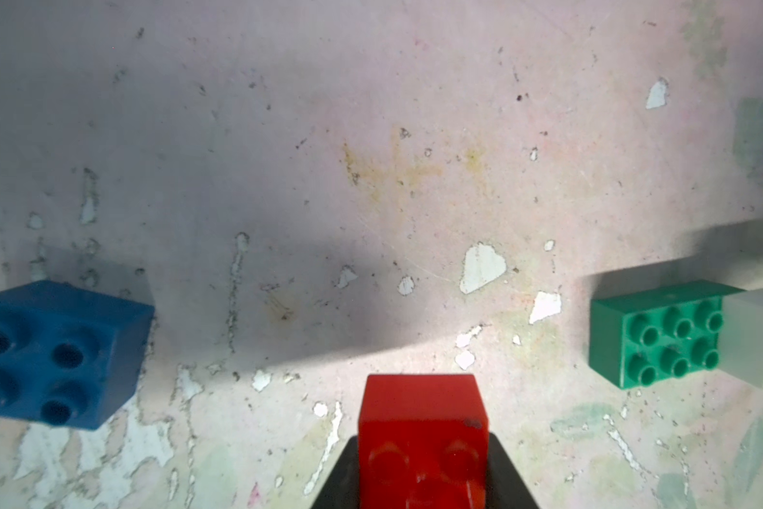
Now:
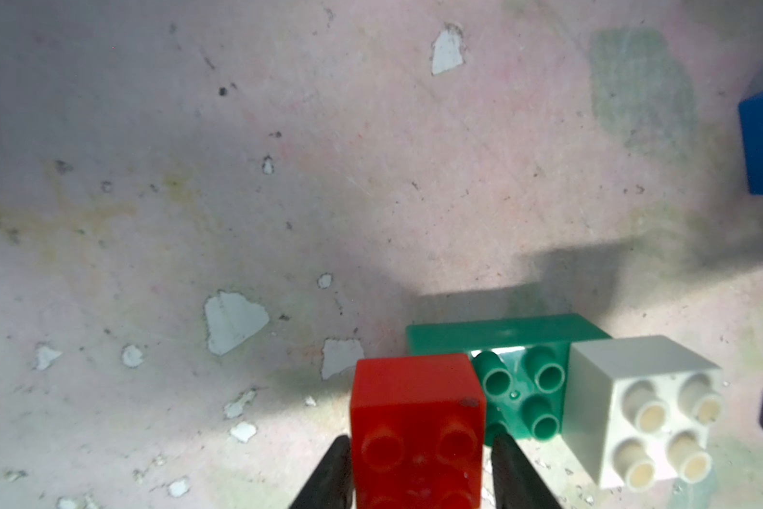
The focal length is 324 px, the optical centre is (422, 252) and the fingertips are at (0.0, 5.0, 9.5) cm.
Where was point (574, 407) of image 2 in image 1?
[729, 342]
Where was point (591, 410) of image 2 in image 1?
[751, 340]
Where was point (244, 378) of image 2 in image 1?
[477, 315]
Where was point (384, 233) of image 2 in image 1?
[594, 215]
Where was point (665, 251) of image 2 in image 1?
[759, 254]
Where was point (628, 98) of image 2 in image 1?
[754, 145]
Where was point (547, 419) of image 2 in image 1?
[713, 353]
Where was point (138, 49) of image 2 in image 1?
[475, 60]
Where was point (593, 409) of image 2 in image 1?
[753, 338]
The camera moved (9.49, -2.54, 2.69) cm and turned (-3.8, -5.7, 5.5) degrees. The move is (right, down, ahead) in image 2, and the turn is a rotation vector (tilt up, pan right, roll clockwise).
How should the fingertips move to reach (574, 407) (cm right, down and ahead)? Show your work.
Same point in image 1: (729, 342)
Lens distortion: small
Without the rotation = (729, 342) rotated by (3.8, 5.7, -5.5) degrees = (799, 294)
Shift in x = 799 - 574 = 225 px
Pixels from centre = 799 - 422 = 377 px
Depth = (focal length × move right - pixels from centre × move ahead) / shift = (324 × 9.49 - 377 × 2.69) / 225 = (3074.76 - 1014.13) / 225 = 2060.63 / 225 = 9.2 cm
Right of the camera ≈ 4.3 cm
Down from the camera ≈ 4.1 cm
Offset = (right, down, depth) - fingertips = (4.3, 4.1, 9.2) - (0.0, 5.0, 9.5) = (4.3, -0.9, -0.3) cm
Between the fingers? maybe
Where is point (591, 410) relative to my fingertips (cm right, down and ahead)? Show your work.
Same point in image 1: (751, 340)
Lens distortion: small
Without the rotation = (751, 340) rotated by (3.8, 5.7, -5.5) degrees = (826, 290)
Shift in x = 826 - 591 = 235 px
Pixels from centre = 826 - 422 = 404 px
Depth = (focal length × move right - pixels from centre × move ahead) / shift = (324 × 9.49 - 404 × 2.69) / 235 = (3074.76 - 1086.76) / 235 = 1988 / 235 = 8.5 cm
Right of the camera ≈ 4.4 cm
Down from the camera ≈ 3.8 cm
Offset = (right, down, depth) - fingertips = (4.4, 3.8, 8.5) - (0.0, 5.0, 9.5) = (4.4, -1.2, -1.0) cm
Between the fingers? maybe
